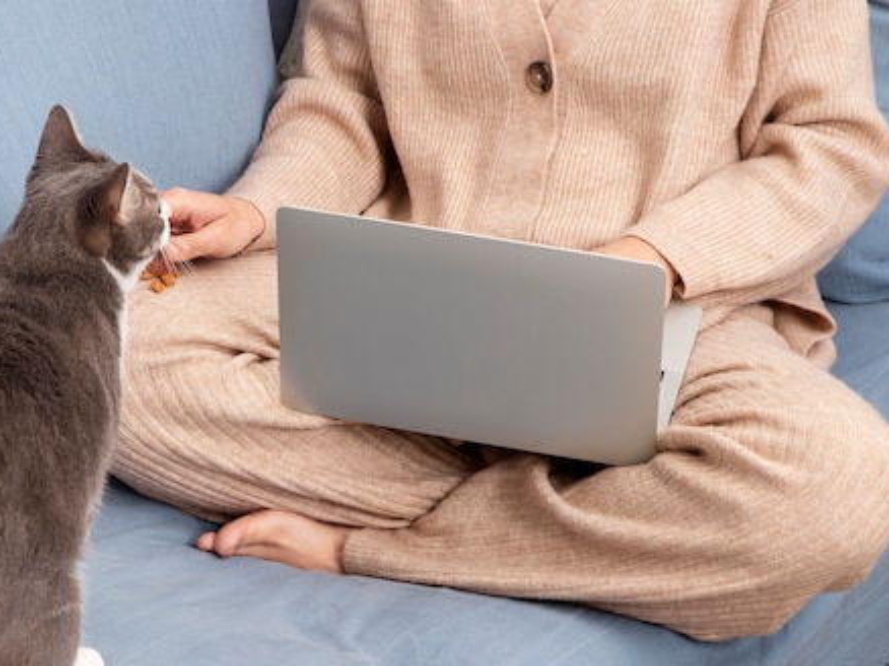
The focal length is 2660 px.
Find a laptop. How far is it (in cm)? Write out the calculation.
Location: (480, 338)
Edges: (281, 297), (682, 374)
Size in pixels = √((682 - 281)² + (374 - 297)²) = 408 px
True size ≈ 31.7 cm
Depth = focal length · true size / size in pixels = 2660 · 31.7 / 408 = 206.7 cm
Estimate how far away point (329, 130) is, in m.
2.483
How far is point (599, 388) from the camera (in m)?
2.042
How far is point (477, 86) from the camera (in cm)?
235.7
